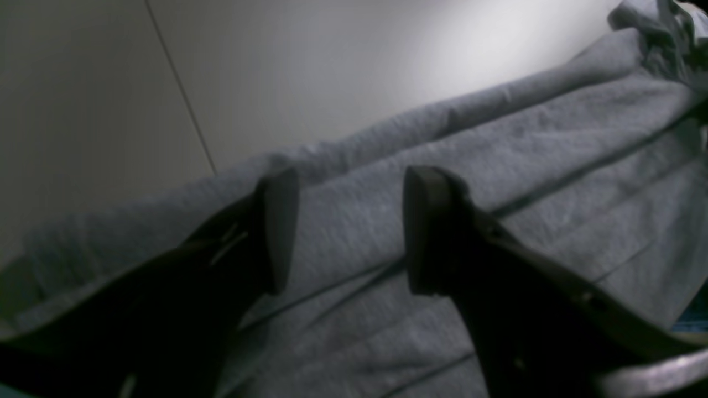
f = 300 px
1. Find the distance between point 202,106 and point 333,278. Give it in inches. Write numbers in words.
Four inches
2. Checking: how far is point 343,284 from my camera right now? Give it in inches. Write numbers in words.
Six inches
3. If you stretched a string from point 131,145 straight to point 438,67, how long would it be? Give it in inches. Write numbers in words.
Seven inches
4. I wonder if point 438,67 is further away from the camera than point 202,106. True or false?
True
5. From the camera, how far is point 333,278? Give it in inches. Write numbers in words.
Six inches
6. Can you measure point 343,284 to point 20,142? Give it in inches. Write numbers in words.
Six inches
